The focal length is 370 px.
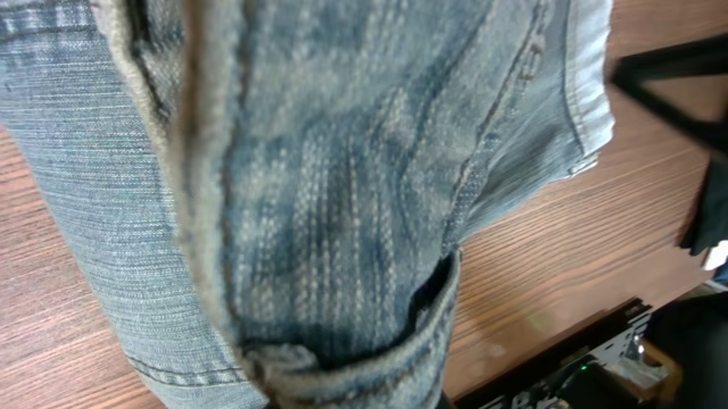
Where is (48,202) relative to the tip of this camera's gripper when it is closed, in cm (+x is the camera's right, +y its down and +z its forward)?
(-14.1, -3.5, 6.8)

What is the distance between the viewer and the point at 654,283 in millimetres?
505

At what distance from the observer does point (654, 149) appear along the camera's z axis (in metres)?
0.360

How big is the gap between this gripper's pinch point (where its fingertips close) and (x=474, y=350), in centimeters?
33.0

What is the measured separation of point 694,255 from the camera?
48.5 cm

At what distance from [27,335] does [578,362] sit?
1.681 ft

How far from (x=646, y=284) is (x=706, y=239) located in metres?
0.091

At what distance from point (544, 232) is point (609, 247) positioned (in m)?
0.123

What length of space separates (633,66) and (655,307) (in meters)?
0.488

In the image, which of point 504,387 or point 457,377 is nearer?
point 457,377

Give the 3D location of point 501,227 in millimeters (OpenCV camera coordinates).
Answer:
(116, 19, 313)

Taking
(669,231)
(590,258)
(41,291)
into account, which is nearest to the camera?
(41,291)

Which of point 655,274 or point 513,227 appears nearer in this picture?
point 513,227

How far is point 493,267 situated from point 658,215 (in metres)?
0.242

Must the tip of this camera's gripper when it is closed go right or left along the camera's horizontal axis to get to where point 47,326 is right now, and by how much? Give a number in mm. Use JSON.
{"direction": "left", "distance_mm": 167}

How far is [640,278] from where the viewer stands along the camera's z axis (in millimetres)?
477

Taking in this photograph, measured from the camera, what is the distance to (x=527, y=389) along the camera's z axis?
1.375 ft

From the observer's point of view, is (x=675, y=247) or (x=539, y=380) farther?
(x=675, y=247)

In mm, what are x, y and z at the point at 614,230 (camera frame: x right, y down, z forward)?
(270, 27, 395)

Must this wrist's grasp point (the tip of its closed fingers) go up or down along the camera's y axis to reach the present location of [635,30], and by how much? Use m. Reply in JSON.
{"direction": "up", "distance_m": 0.166}

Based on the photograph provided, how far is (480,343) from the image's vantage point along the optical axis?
1.249 feet

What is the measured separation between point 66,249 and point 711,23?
48.8 cm

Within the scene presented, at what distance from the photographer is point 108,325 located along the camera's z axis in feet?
0.678

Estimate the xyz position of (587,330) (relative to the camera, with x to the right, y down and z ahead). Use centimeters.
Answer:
(28.7, 16.1, 47.1)

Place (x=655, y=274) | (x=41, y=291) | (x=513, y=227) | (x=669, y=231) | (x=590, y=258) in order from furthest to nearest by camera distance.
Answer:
(x=655, y=274), (x=669, y=231), (x=590, y=258), (x=513, y=227), (x=41, y=291)

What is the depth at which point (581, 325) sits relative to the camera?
46.6cm

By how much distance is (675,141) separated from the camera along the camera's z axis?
367mm
